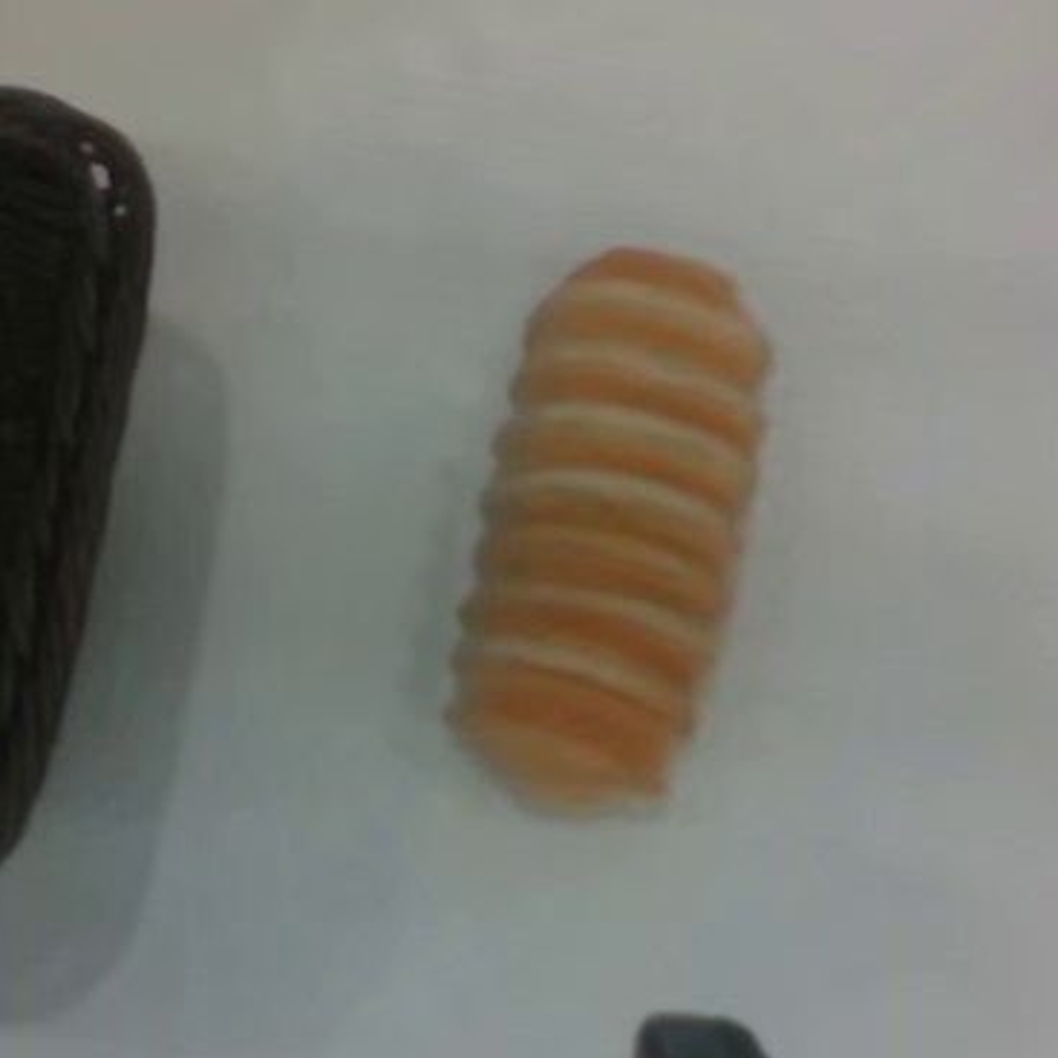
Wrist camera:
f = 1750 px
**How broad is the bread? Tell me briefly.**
Something like 61 mm.

